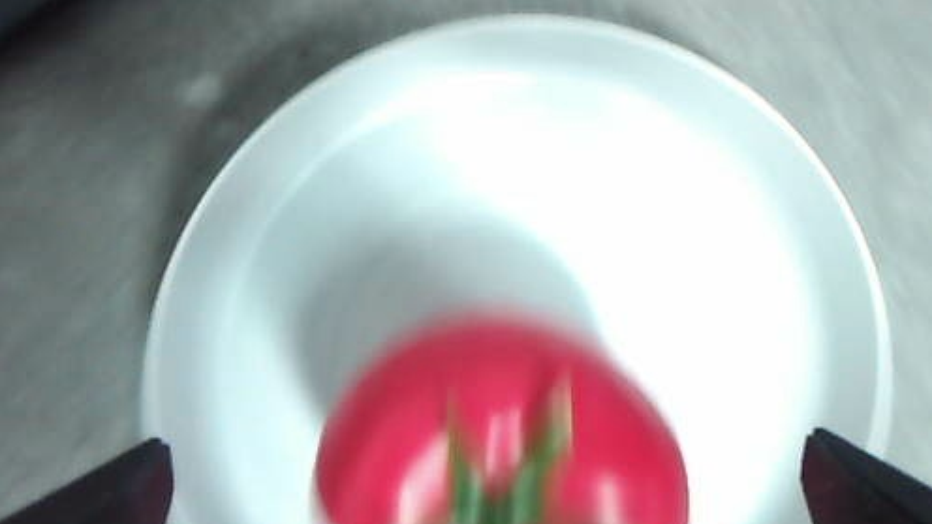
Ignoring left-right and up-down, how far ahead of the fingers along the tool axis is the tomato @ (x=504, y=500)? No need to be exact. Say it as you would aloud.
Three centimetres
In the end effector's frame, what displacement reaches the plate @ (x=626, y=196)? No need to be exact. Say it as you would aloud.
Three centimetres to the right, one centimetre up, eleven centimetres forward
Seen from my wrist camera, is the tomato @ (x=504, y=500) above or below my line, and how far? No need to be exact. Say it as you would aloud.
Three centimetres down
